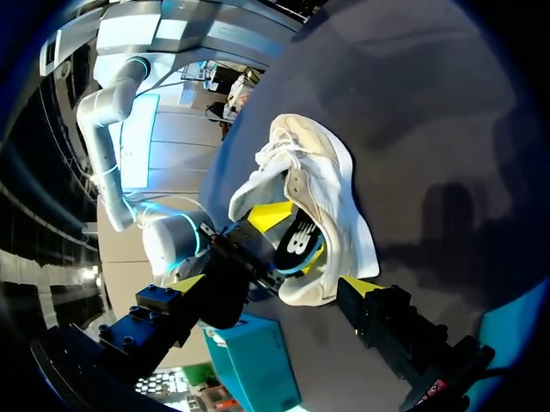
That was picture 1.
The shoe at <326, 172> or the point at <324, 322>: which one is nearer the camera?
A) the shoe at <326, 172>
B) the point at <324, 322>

A) the shoe at <326, 172>

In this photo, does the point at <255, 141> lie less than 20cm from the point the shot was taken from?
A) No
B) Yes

A) No

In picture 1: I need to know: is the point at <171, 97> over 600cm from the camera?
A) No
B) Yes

A) No

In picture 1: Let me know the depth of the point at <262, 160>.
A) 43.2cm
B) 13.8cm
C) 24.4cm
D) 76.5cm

C) 24.4cm

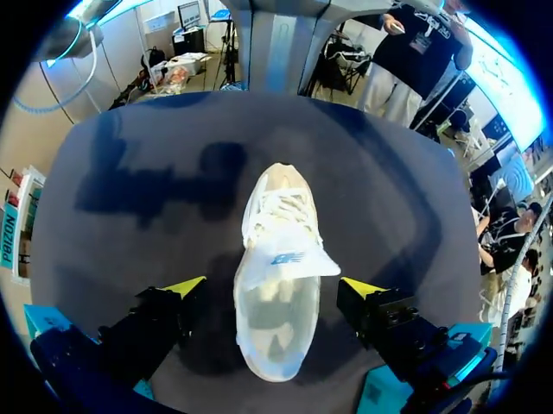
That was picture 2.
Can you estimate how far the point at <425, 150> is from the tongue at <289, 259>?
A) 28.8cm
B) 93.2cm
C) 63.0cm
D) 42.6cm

C) 63.0cm

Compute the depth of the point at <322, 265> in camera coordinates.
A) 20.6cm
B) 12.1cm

B) 12.1cm

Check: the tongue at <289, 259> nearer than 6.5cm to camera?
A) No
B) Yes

A) No

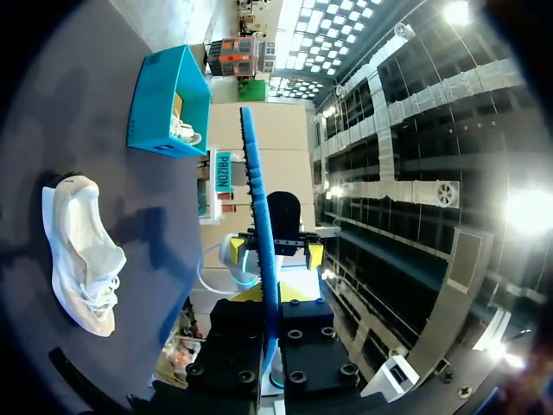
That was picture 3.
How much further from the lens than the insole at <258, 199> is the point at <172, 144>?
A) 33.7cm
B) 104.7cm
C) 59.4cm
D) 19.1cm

A) 33.7cm

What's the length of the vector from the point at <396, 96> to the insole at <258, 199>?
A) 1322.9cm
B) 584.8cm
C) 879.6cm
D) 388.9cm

B) 584.8cm

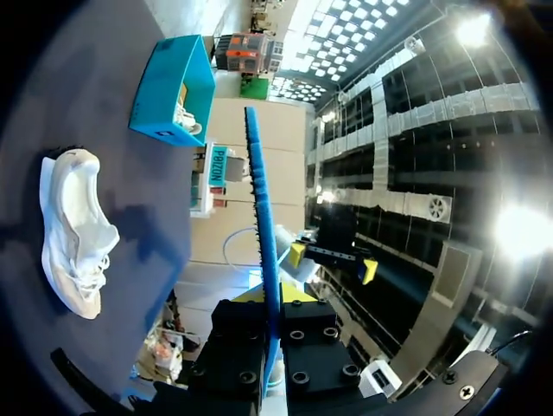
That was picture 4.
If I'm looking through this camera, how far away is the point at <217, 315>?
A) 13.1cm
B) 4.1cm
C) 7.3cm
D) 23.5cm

C) 7.3cm

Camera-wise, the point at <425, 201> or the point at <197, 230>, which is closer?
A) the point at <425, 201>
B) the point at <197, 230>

B) the point at <197, 230>

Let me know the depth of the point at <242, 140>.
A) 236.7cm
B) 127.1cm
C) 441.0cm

A) 236.7cm

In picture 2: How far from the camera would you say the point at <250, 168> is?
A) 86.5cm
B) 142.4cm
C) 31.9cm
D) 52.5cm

C) 31.9cm

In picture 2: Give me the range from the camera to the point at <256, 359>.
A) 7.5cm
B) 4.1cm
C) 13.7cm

C) 13.7cm

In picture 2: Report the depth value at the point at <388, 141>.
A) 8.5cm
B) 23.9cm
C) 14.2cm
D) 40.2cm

D) 40.2cm

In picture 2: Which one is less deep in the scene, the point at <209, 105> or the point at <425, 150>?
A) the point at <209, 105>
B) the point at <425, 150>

A) the point at <209, 105>

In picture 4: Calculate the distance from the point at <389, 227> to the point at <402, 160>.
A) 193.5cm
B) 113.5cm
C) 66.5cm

A) 193.5cm

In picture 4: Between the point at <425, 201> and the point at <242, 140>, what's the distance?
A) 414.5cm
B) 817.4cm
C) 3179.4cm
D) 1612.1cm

A) 414.5cm

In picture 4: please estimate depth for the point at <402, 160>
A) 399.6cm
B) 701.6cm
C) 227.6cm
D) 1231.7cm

A) 399.6cm

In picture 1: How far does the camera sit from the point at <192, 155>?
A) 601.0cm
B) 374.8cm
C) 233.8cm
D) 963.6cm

C) 233.8cm

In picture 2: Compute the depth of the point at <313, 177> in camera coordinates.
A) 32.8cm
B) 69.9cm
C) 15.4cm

A) 32.8cm

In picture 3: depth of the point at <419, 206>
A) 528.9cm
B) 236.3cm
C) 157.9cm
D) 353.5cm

D) 353.5cm

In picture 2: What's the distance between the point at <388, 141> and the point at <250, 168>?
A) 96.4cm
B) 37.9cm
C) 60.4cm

B) 37.9cm

